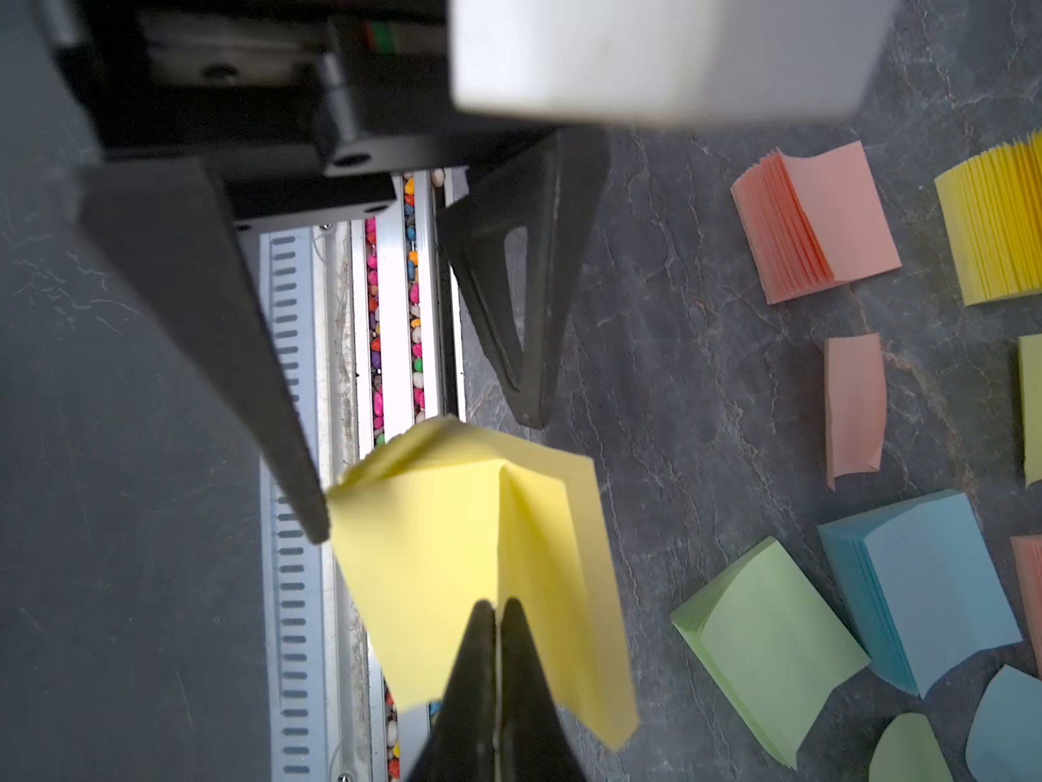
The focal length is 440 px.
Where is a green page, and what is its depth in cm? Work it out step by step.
Pixel: (759, 625)
Endpoints: (726, 695), (832, 612)
Apparent span = √((832 − 726)² + (695 − 612)²) = 135 px
True span ≈ 7.6 cm
Depth = focal length × true span / apparent span = 440 × 7.6 / 135 = 24.8 cm
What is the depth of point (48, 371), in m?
0.336
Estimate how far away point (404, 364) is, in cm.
30.3
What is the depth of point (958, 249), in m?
0.260
